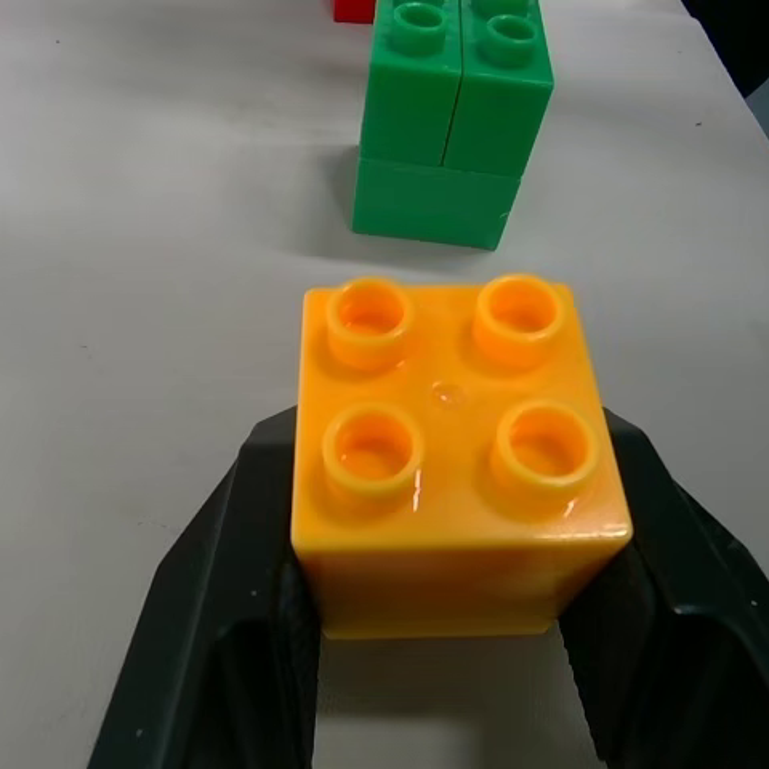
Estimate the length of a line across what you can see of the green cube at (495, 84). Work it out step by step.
Real span ≈ 1.5 cm
Opposite edges: (461, 81), (552, 91)
Span in pixels = √((552 - 461)² + (91 - 81)²) = 92 px
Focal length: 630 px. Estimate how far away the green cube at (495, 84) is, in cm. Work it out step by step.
Depth = focal length × real span / span in pixels = 630 × 1.5 / 92 = 10.3 cm
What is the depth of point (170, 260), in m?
0.120
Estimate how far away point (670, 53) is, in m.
0.187
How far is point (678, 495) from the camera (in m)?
0.071
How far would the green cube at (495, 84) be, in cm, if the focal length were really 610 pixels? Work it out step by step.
Depth = focal length × real span / span in pixels = 610 × 1.5 / 92 = 9.9 cm
